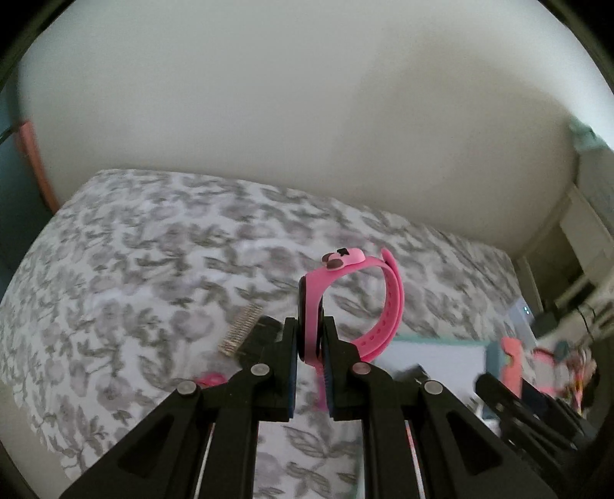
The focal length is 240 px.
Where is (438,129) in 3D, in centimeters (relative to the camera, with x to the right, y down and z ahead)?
(25.4, -25.9, 34.9)

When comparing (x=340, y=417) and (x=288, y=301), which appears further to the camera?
(x=288, y=301)

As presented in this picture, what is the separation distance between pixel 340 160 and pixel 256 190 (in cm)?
18.7

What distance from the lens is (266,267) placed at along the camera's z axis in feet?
1.181

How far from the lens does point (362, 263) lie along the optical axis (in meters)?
0.102

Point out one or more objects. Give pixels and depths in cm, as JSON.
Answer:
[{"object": "pink watch", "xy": [345, 299], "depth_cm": 34.1}]

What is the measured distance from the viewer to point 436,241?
1.452 feet

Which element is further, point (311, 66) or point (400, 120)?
point (400, 120)

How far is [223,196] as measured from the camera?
17.96 inches

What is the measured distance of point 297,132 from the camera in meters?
0.422

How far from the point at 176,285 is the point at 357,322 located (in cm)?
27.5

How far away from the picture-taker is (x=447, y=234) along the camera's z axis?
463 millimetres

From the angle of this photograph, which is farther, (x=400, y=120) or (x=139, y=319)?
(x=400, y=120)

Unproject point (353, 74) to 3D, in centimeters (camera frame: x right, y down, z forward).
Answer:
(8.5, -33.7, 31.4)

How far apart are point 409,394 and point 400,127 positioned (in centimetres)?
45.3

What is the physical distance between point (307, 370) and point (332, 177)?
38.6cm

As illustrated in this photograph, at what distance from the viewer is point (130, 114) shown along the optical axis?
0.413 metres

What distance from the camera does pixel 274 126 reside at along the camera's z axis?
1.378 feet
